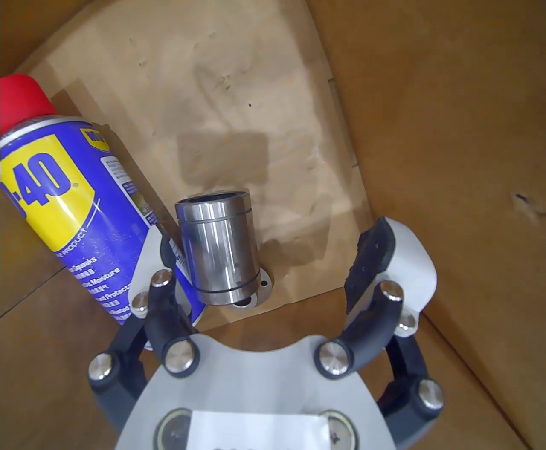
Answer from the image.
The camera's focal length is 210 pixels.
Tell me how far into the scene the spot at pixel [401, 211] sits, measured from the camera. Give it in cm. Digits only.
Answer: 11.8
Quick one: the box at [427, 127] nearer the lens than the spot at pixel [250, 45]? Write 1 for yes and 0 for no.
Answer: 1
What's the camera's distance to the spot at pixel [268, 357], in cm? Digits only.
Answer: 5.6
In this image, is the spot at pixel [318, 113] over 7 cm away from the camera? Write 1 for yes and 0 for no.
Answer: 1
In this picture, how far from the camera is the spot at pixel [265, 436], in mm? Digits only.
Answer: 42
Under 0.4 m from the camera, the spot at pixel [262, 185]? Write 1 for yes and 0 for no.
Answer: 1
